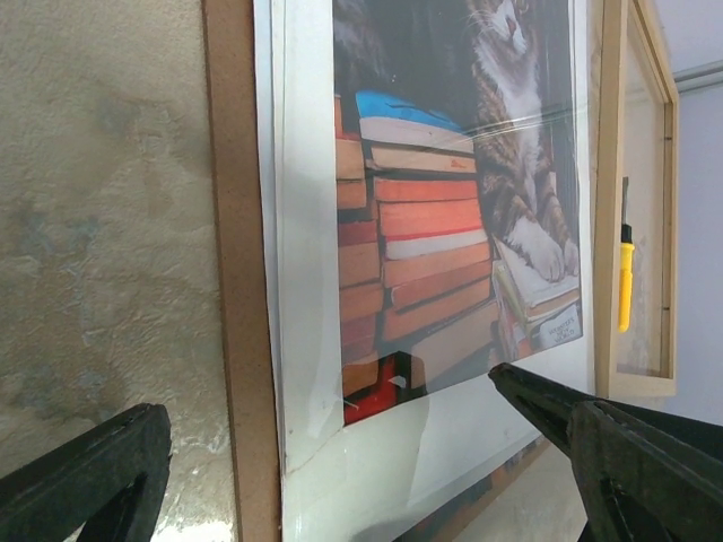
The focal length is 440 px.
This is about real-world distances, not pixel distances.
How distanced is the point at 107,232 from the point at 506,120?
21.5cm

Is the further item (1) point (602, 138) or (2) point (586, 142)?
(1) point (602, 138)

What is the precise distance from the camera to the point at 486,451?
0.222m

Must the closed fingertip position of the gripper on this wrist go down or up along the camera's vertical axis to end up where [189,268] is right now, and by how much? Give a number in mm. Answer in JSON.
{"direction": "up", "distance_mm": 35}

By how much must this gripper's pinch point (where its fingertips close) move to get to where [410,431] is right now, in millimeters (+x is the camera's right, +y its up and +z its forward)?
(18, -30, 81)

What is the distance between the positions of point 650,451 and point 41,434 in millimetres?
112

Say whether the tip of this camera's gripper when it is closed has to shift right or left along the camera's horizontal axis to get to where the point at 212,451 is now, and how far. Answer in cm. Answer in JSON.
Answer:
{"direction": "left", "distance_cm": 4.1}

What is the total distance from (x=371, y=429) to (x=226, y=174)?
0.331ft

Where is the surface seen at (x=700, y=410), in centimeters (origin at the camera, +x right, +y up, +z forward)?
(48.5, -19.8, 62.7)

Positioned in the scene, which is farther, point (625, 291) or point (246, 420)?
point (625, 291)

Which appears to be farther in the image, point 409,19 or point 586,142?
point 586,142

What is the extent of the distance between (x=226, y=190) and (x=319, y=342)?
5.5 centimetres

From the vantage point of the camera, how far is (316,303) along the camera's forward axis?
141 millimetres

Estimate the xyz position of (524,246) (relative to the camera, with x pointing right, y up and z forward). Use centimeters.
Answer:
(9.5, 1.5, 25.9)

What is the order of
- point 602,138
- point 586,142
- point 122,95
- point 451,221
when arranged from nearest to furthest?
point 122,95 → point 451,221 → point 586,142 → point 602,138

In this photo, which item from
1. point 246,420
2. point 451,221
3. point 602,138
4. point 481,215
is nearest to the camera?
point 246,420

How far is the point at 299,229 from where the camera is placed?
0.448ft

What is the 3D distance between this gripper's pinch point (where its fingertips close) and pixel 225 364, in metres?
0.046

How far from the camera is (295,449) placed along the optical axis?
13.4 cm

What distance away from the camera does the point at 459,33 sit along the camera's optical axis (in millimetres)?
208

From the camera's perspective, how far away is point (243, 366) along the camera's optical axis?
0.398ft

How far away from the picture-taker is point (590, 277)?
0.353 m

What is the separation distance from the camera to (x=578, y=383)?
325mm

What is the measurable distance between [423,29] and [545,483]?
273 millimetres

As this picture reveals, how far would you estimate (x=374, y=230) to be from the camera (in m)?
0.162

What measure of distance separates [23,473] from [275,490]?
7.6 centimetres

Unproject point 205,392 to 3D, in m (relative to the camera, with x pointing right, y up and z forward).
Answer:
(-0.041, -0.031, 0.114)
